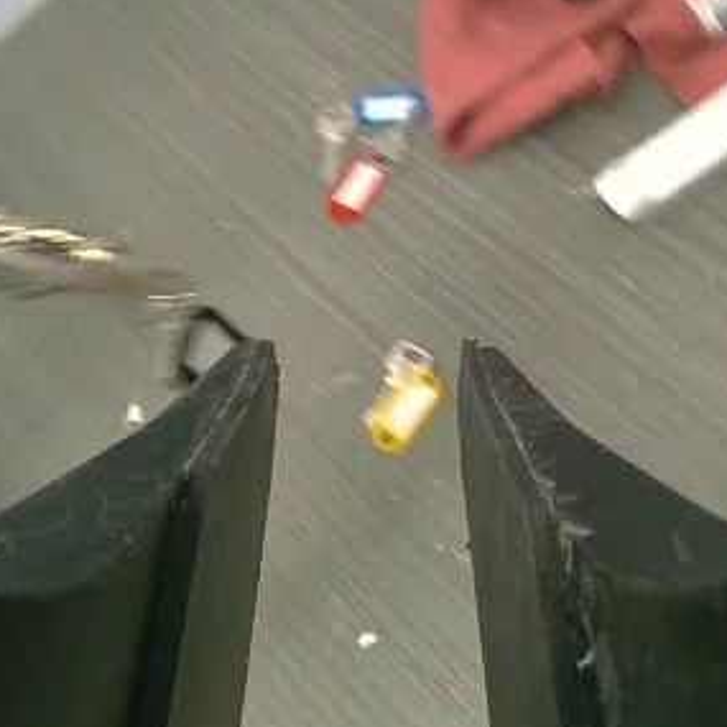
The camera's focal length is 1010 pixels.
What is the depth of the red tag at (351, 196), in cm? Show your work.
Real span ≈ 4.6 cm
Edges: (337, 220), (377, 158)
Apparent span = √((377 − 337)² + (220 − 158)²) = 74 px
Depth = focal length × real span / apparent span = 1010 × 4.6 / 74 = 62.8 cm
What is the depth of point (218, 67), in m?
0.683
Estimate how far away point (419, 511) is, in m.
0.517
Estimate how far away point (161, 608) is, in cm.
7.1
